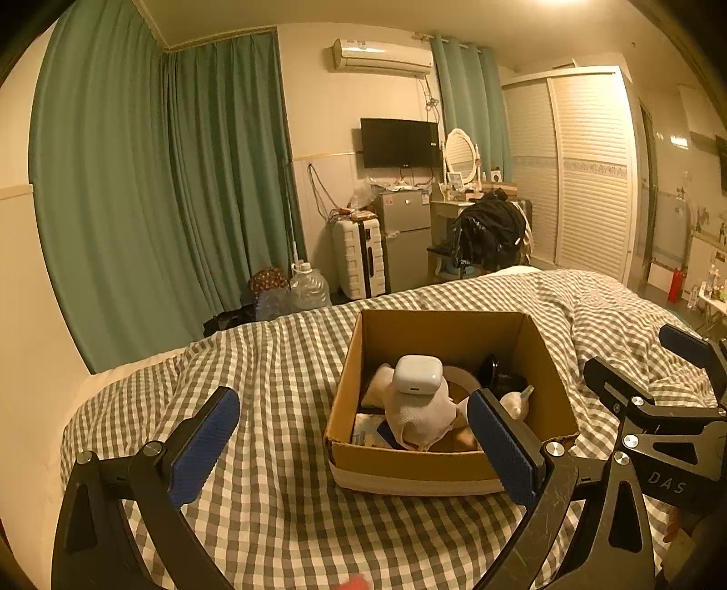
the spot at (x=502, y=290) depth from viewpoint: 55 cm.
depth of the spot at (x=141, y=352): 93 cm.
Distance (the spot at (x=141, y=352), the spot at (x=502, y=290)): 130 cm.
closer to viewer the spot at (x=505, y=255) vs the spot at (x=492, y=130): The spot at (x=505, y=255).
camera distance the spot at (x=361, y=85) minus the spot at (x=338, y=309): 126 cm.
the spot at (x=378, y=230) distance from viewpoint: 189 cm.
